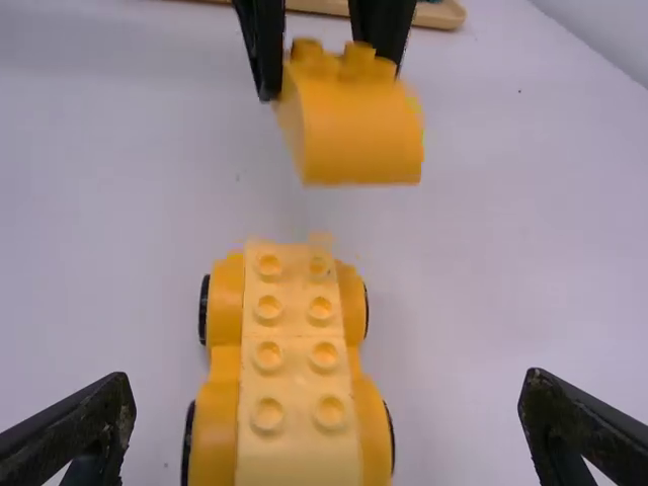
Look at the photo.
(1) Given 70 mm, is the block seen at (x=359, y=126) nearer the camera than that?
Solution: no
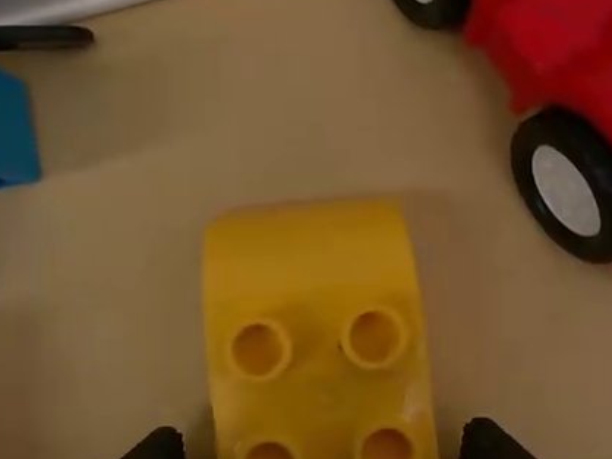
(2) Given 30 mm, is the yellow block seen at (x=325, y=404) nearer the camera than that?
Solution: no
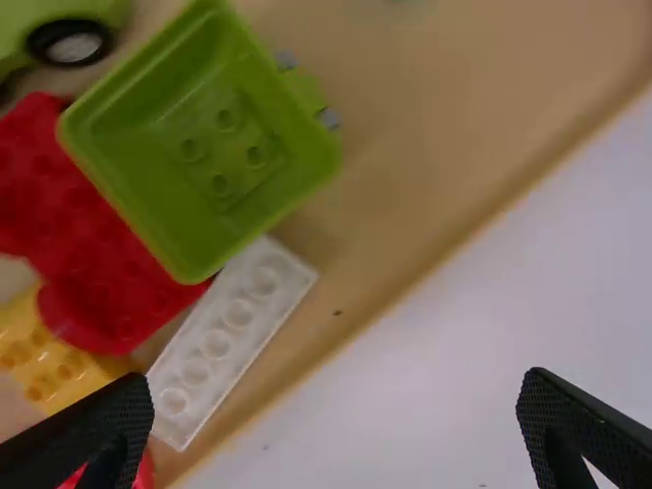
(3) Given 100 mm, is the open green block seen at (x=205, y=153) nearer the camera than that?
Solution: no
